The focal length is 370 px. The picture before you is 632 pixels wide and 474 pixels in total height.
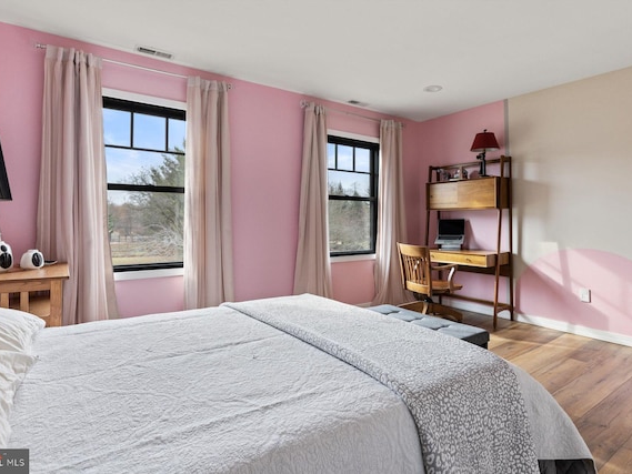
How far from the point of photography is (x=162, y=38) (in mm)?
2720

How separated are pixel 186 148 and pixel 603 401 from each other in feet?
11.5

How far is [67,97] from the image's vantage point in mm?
2598

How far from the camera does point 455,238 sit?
14.7ft

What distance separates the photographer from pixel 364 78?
3.53 m

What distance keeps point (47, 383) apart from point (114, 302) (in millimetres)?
1902

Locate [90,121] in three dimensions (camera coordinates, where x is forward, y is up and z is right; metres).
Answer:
(2.69, 0.86, -1.67)

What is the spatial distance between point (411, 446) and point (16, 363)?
1.20m

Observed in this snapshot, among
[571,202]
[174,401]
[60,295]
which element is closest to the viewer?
[174,401]

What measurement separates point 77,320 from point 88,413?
209 cm

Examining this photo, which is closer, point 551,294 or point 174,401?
point 174,401

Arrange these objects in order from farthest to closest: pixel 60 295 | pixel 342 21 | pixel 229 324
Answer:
pixel 342 21 > pixel 60 295 > pixel 229 324

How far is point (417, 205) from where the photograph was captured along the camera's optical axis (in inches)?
199

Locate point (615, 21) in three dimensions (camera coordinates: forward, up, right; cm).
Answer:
(253, 146, 202)

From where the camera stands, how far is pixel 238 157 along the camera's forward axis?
3.49m

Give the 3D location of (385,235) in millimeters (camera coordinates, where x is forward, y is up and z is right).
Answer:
(4537, 13, 855)

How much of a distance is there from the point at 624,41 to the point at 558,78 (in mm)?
718

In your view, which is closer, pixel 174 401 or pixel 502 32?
pixel 174 401

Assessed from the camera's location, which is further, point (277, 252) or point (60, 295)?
point (277, 252)

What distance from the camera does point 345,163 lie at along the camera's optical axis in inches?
176

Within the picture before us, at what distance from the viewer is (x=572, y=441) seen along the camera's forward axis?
4.47ft

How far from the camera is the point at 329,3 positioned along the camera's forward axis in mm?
2307

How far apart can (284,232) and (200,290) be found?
107cm
